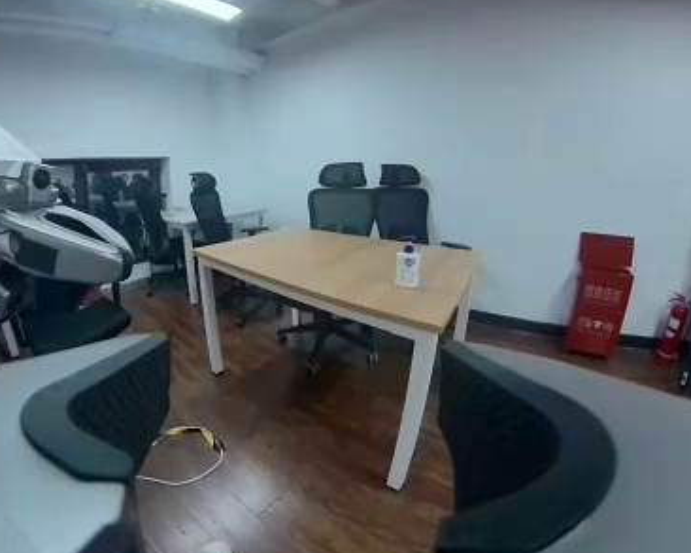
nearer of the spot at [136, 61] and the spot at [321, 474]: The spot at [321, 474].
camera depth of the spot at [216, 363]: 1.3 m.
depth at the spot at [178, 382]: 1.2 m.
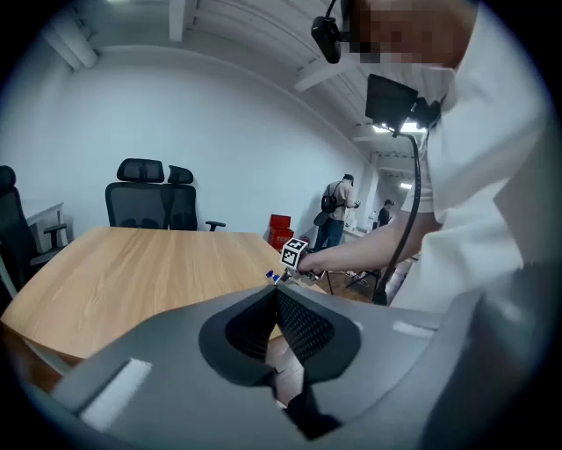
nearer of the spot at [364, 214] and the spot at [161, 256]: The spot at [161, 256].
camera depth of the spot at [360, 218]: 3.0 m.
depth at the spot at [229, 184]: 1.3 m.
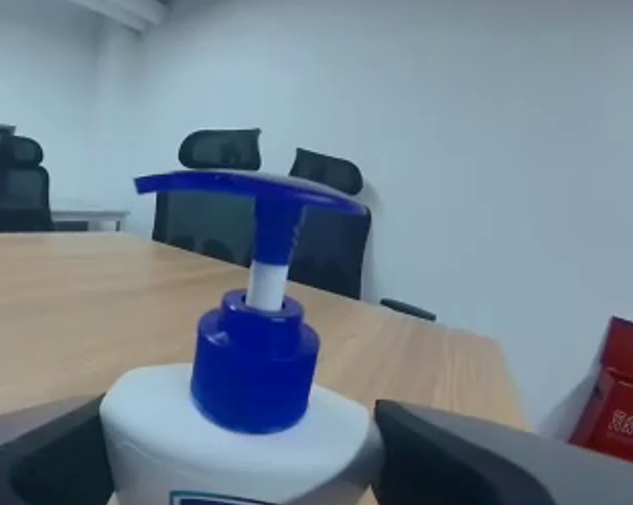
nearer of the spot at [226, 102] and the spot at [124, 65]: The spot at [226, 102].
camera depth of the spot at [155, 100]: 1.6 m.
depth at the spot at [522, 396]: 1.0 m.
